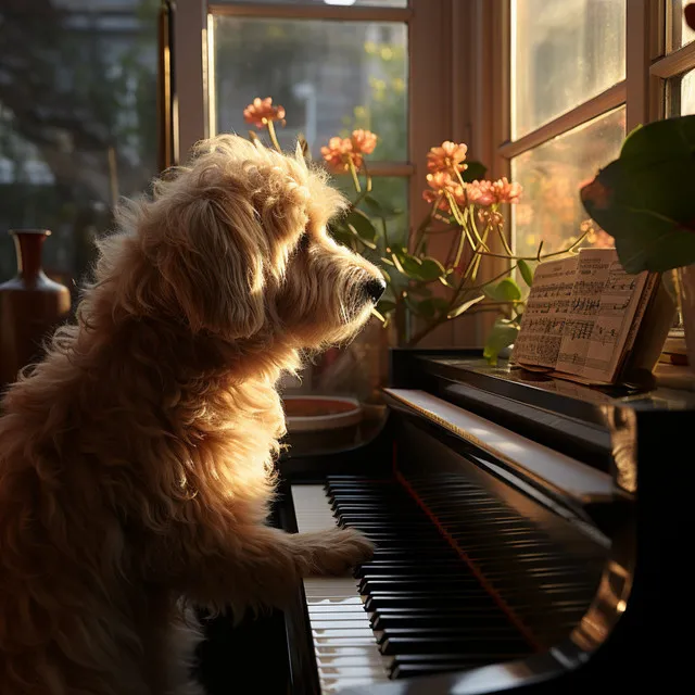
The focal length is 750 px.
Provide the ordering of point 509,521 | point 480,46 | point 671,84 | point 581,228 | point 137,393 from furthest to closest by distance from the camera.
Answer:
1. point 480,46
2. point 581,228
3. point 671,84
4. point 137,393
5. point 509,521

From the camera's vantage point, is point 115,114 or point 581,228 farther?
point 115,114

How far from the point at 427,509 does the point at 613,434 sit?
30.5 inches

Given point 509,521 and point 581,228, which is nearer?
point 509,521

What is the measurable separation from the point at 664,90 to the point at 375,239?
879 millimetres

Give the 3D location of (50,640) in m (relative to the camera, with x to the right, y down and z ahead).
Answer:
(-0.41, 0.40, 1.03)

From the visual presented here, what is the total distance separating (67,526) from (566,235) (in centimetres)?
137

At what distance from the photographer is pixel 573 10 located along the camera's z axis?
5.98ft

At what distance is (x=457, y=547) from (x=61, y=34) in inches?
92.9

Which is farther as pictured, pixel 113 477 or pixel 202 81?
pixel 202 81

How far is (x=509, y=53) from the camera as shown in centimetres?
225

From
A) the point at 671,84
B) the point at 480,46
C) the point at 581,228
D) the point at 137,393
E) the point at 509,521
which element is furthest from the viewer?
the point at 480,46

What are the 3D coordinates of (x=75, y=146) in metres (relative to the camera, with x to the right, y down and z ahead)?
(-0.95, -0.70, 2.61)

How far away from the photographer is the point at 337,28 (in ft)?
8.07

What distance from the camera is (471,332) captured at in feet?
7.97

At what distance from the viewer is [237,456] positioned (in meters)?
1.23

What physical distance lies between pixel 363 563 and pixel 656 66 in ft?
3.40

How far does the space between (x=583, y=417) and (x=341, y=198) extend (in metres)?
0.88

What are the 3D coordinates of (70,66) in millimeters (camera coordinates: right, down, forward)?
(-980, -991, 2641)

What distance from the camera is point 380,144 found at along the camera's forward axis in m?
2.51

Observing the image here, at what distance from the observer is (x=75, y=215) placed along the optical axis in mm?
2600

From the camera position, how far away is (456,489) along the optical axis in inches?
47.3

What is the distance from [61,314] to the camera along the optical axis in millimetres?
2090
